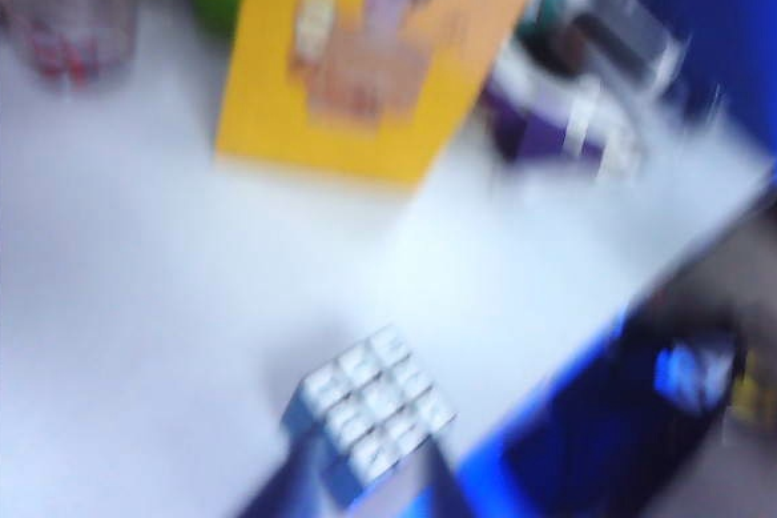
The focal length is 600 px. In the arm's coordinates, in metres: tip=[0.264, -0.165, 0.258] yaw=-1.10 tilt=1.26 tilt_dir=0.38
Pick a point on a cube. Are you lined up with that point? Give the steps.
Cube: at (367, 412)
Going straight down, the gripper lands: below the picture
Gap right in the picture ≈ 0.037 m
Gap up in the picture ≈ 0.083 m
Picture right, in the arm's axes = (cos(yaw), sin(yaw)) = (cos(-1.10), sin(-1.10)) = (0.454, -0.891)
Picture up, in the arm's axes = (-sin(yaw), cos(yaw)) = (0.891, 0.454)
Move = gap right * picture right + gap up * picture up = 0.037 * (0.454, -0.891) + 0.083 * (0.891, 0.454) = (0.091, 0.005) m
New position = tip + move = (0.264, -0.165) + (0.091, 0.005) = (0.355, -0.160) m
Distance to move = sqrt(0.091^2 + 0.005^2) = 0.091 m
Lined up (within 0.02 m)? 0.091 >= 0.02, so no
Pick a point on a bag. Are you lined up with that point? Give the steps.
Bag: at (378, 27)
Going straight down, the gripper lands: below the picture
Gap right in the picture ≈ 0.005 m
Gap up in the picture ≈ 0.270 m
Picture right, in the arm's axes = (cos(yaw), sin(yaw)) = (cos(-1.10), sin(-1.10)) = (0.454, -0.891)
Picture up, in the arm's axes = (-sin(yaw), cos(yaw)) = (0.891, 0.454)
Move = gap right * picture right + gap up * picture up = 0.005 * (0.454, -0.891) + 0.270 * (0.891, 0.454) = (0.243, 0.118) m
New position = tip + move = (0.264, -0.165) + (0.243, 0.118) = (0.507, -0.047) m
Distance to move = sqrt(0.243^2 + 0.118^2) = 0.270 m
Lined up (within 0.02 m)? 0.270 >= 0.02, so no
